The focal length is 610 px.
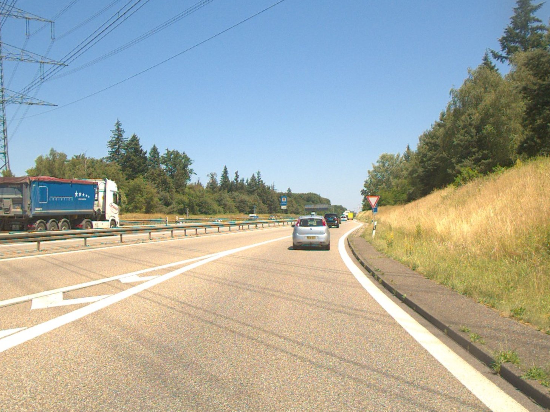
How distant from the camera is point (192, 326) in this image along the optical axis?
8.23 meters

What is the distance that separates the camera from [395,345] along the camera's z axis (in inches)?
291

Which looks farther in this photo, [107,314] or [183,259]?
[183,259]

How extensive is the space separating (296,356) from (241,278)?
26.8ft

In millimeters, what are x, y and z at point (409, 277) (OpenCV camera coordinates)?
(3085, 1563, 13954)

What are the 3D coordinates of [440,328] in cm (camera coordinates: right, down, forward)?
(231, 163, 848)

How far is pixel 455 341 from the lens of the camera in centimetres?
760

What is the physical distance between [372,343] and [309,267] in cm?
1056

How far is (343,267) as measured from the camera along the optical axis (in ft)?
59.4

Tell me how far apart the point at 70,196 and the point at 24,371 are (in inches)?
1273

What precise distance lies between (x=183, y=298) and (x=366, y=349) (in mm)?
4807

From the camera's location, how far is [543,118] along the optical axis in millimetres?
36912

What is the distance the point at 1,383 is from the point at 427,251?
52.6ft

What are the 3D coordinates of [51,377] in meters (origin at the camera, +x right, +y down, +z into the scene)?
(-2.02, 1.48, 5.53)

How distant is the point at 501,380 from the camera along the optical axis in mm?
5858

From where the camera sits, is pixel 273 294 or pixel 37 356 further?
pixel 273 294

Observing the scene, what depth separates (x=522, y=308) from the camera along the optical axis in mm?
8537

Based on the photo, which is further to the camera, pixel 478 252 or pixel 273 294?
pixel 478 252

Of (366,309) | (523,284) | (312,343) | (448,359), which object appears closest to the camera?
(448,359)

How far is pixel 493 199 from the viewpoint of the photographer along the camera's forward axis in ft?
76.7

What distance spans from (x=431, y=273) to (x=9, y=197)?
24104 mm

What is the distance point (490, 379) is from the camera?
19.2 ft

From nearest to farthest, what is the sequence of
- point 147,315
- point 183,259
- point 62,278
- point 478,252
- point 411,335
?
point 411,335 → point 147,315 → point 62,278 → point 478,252 → point 183,259
